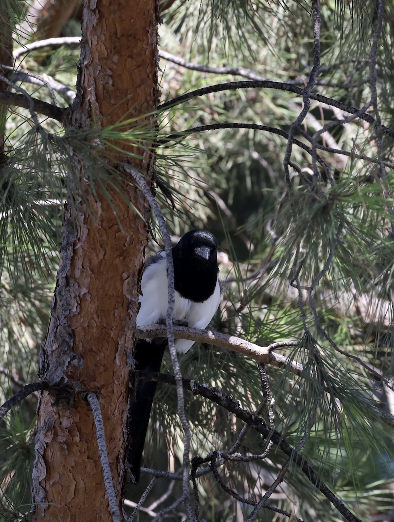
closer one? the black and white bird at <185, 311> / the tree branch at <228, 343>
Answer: The tree branch
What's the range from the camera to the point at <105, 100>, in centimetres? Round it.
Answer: 99 cm
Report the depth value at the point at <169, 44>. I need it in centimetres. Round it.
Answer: 186 cm
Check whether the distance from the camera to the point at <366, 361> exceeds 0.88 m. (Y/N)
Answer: Y
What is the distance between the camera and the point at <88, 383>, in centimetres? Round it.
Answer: 101 cm
